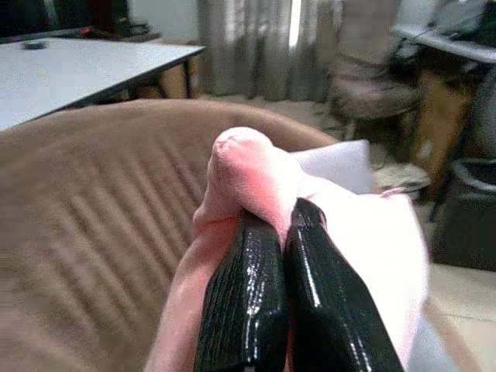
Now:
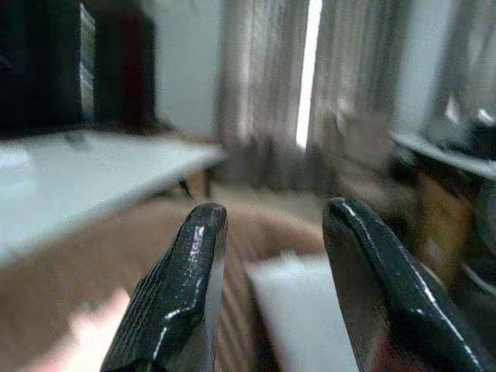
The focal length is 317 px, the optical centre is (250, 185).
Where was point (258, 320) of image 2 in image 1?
hidden
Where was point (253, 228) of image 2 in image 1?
[221, 124]
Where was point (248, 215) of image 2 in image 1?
[216, 111]
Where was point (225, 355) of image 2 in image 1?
hidden
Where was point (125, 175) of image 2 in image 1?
[83, 75]
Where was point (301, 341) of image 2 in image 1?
hidden
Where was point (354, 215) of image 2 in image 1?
on the gripper
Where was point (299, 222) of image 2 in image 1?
[275, 117]
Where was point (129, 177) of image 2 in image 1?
[86, 78]
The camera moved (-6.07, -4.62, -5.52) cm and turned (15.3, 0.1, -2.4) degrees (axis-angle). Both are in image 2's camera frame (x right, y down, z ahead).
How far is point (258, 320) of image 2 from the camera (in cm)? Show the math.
In image 1: hidden, so can't triangulate
Estimated depth: about 61.8 cm
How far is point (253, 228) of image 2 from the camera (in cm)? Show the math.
In image 1: (221, 124)
Lens distortion: small
Without the rotation = (221, 124) rotated by (-15.3, -0.1, 2.4) degrees = (222, 208)
Shift in x = 222 - 253 = -31 px
Pixels from centre = 222 - 250 = -28 px
Depth = (focal length * move right - pixels from centre * move ahead) / shift = (317 * (-6.07) - (-28) * (-5.52)) / (-31) = (-1924.19 - 154.56) / (-31) = -2078.75 / (-31) = 67.1 cm
